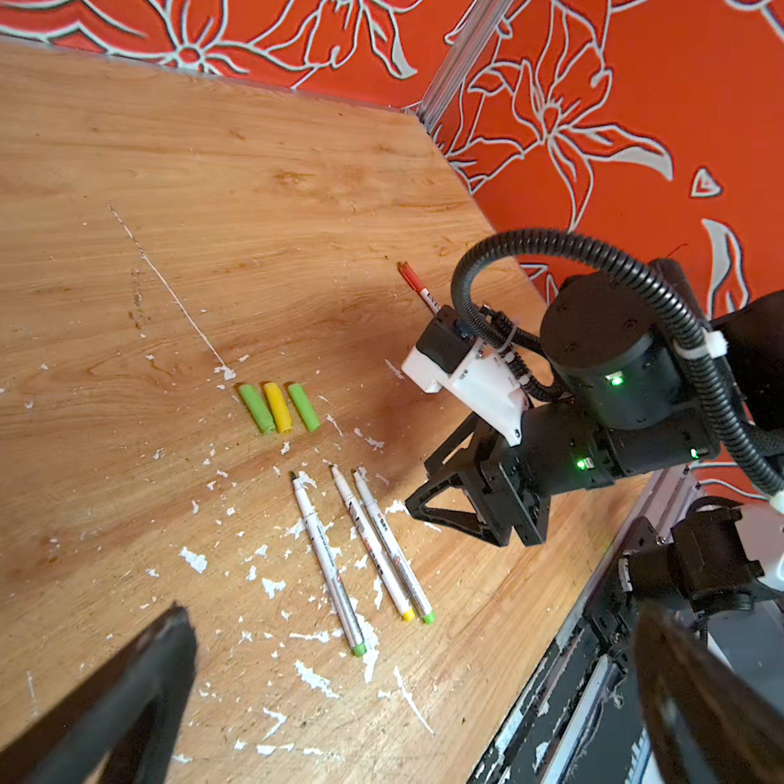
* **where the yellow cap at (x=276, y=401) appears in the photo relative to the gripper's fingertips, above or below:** Above.
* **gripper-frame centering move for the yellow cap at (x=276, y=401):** 4.2 in left / 3.8 in down.
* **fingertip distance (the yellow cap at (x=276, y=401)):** 11.9 in.
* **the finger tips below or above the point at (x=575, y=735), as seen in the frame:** Above.
